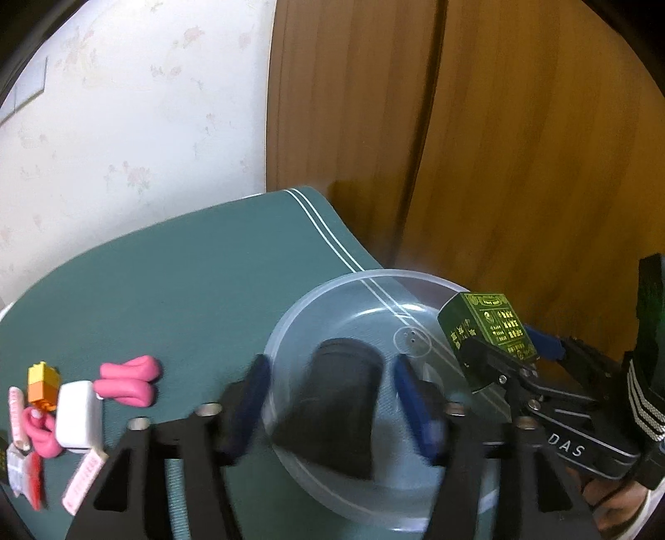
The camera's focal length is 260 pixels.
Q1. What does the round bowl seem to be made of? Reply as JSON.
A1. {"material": "clear plastic"}

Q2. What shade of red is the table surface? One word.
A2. Green

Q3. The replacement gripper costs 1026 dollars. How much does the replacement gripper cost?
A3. 1026 dollars

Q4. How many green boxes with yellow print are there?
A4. Just one

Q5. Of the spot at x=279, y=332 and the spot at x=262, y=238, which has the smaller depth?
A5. the spot at x=279, y=332

